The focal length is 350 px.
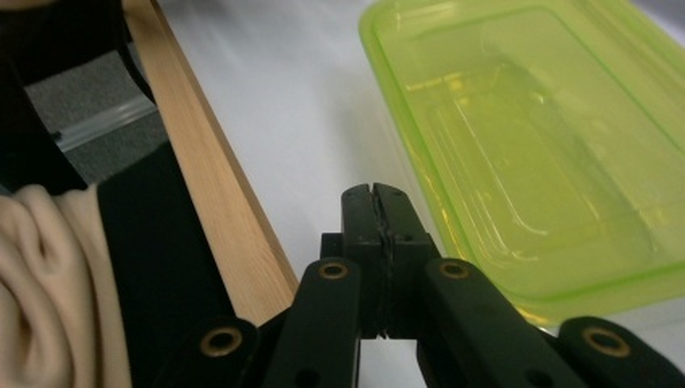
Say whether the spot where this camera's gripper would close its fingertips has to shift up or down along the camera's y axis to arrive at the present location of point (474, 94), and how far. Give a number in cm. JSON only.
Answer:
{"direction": "up", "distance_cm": 6.3}

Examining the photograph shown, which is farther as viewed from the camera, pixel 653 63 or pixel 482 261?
pixel 653 63

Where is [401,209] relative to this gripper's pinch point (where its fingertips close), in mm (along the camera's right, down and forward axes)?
(7, -2, -21)

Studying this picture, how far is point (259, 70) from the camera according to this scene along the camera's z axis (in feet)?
0.73

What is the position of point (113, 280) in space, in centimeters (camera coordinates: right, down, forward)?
(-16.9, 6.5, 25.9)

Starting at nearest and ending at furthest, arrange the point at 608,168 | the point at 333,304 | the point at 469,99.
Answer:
1. the point at 333,304
2. the point at 608,168
3. the point at 469,99

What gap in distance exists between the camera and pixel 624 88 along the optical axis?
0.623ft

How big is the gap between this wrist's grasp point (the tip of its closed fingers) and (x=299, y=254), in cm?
5.9

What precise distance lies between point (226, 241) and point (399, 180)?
9.3 centimetres

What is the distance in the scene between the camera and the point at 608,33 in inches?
8.29

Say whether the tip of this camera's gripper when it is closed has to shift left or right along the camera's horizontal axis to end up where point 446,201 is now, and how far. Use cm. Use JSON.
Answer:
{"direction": "right", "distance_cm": 4.0}

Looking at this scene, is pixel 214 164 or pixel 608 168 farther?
pixel 214 164

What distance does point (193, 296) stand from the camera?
245 mm

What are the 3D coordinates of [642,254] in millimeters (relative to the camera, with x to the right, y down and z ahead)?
(126, 26, 146)

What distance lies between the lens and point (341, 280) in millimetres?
68

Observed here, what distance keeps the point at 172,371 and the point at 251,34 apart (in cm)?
23.7

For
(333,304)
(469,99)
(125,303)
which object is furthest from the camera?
(125,303)

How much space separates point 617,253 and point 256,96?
200mm

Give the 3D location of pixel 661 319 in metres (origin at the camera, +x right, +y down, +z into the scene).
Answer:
(0.123, 0.048, 0.134)

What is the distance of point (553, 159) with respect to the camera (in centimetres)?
17.4

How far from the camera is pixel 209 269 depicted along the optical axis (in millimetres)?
252

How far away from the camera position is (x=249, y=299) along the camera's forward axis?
16.3 centimetres

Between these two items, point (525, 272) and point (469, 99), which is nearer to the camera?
point (525, 272)

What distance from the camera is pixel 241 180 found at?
0.634ft

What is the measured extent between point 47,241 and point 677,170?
0.39 metres

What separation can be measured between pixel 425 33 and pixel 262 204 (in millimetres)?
153
